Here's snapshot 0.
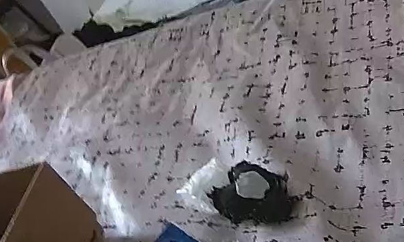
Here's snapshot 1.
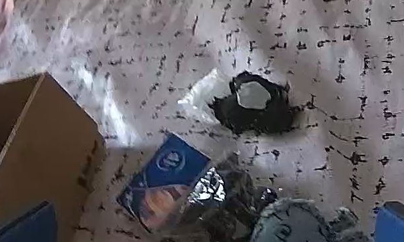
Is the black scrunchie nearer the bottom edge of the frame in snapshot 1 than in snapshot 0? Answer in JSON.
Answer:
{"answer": "no"}
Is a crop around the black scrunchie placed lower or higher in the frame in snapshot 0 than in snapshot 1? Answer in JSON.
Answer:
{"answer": "lower"}
